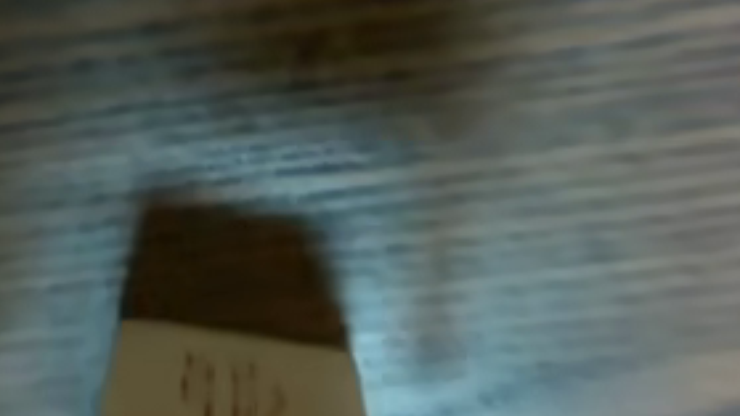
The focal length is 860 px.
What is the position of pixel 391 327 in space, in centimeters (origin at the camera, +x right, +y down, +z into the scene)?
(0.2, 1.5, 10.9)

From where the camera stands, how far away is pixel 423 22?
0.092 meters

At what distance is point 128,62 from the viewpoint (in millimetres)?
89

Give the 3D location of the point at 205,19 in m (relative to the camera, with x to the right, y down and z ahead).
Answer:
(-0.017, -0.019, 0.088)

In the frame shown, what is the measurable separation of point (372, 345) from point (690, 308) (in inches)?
1.52

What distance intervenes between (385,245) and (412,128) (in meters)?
0.015

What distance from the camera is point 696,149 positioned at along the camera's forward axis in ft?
0.336

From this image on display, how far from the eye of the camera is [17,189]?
0.308 ft

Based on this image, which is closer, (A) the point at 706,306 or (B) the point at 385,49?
(B) the point at 385,49

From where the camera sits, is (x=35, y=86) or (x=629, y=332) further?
(x=629, y=332)

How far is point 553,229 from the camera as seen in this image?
0.344 ft

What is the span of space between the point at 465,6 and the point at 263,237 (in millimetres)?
33

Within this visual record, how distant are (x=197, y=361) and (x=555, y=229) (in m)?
0.044

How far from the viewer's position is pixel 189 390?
0.311ft

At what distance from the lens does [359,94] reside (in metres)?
0.094

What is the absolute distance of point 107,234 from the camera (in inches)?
3.86

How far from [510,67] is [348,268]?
0.029m

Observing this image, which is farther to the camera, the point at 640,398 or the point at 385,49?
the point at 640,398

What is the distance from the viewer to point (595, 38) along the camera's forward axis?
0.311 ft

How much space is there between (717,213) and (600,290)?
15 mm

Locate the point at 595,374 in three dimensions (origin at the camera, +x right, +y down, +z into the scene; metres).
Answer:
(0.028, 0.022, 0.116)
